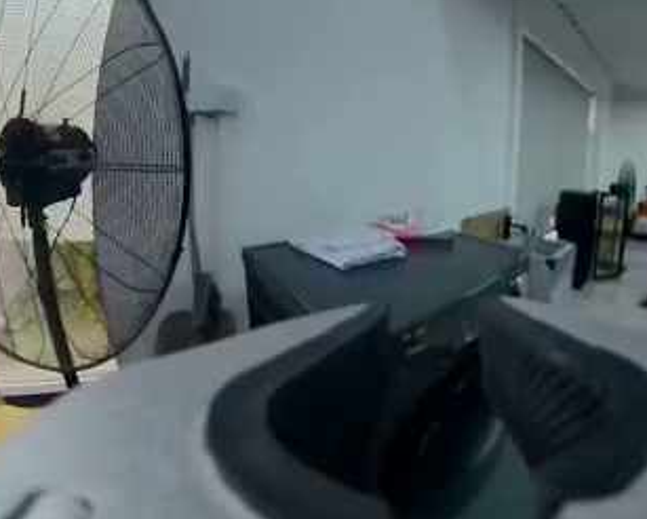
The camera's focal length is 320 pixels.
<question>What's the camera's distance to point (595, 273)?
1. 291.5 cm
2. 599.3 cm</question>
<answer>1</answer>
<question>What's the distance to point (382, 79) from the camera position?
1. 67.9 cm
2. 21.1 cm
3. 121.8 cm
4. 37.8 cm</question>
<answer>3</answer>
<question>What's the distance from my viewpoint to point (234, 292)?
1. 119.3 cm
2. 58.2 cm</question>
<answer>1</answer>
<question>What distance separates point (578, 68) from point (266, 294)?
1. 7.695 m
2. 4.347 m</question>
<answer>2</answer>
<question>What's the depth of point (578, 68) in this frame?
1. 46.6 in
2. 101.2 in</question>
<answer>2</answer>
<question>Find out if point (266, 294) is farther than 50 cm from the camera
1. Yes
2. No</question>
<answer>1</answer>
